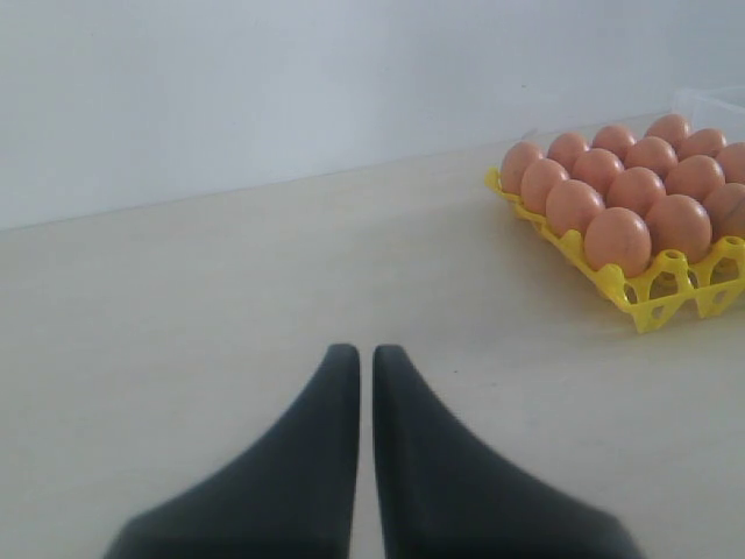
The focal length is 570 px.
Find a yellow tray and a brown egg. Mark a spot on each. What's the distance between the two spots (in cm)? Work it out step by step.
Yellow tray: at (653, 296), depth ≈ 37.9 cm
Brown egg: at (679, 224), depth ≈ 37.8 cm
Gap in the image plane ≈ 5.0 cm
Depth gap = 37.9 - 37.8 = 0.1 cm
Total distance = √(gap in the image plane² + depth gap²) = √(5.0² + 0.1²) = 5.0 cm
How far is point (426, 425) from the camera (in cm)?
8.4
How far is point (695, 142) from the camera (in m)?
0.471
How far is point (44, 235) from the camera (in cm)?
62.7
